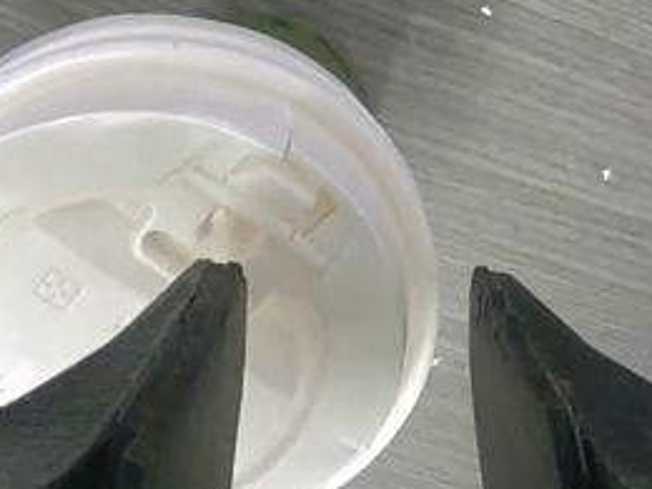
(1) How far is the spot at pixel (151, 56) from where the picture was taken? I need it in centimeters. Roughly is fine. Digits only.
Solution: 14
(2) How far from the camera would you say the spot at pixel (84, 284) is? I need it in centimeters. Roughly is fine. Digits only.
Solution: 16
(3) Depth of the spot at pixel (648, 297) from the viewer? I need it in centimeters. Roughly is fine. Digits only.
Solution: 28
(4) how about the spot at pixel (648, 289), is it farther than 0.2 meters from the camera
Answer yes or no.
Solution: Yes.
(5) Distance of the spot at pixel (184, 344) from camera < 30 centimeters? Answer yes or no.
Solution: Yes.
